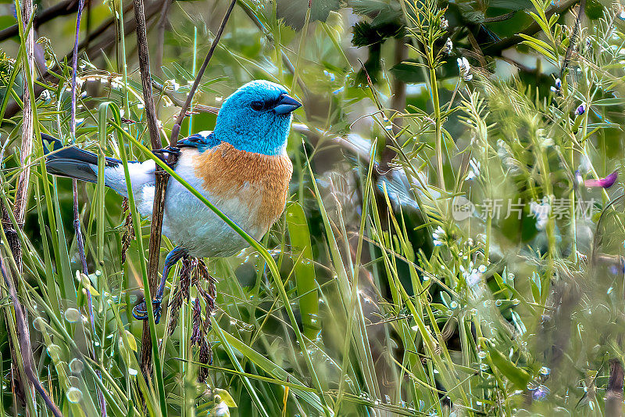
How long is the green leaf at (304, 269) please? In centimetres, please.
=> I make the green leaf at (304, 269) about 7.7 cm.
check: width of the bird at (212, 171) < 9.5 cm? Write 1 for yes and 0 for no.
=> 1
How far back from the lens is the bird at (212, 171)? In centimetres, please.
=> It's 38.9 cm away.
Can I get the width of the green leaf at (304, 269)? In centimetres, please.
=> Around 1.1 cm across.
